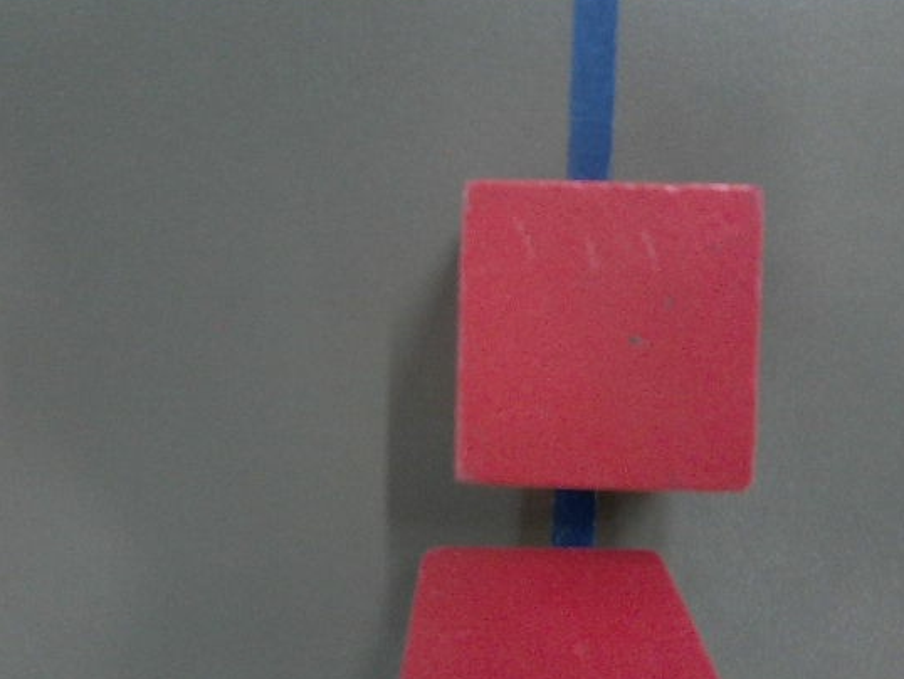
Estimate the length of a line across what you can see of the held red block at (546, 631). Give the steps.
Physical span: about 4.9 cm
Endpoints: (407, 631), (698, 631)
Span in pixels = 698 - 407 = 291 px
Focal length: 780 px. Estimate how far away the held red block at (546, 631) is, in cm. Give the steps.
Depth = focal length * physical span / span in pixels = 780 * 4.9 / 291 = 13.1 cm
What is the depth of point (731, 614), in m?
0.181
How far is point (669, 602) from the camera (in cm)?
14.0
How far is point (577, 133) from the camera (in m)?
0.176
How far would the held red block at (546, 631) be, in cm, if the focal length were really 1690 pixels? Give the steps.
Depth = focal length * physical span / span in pixels = 1690 * 4.9 / 291 = 28.5 cm
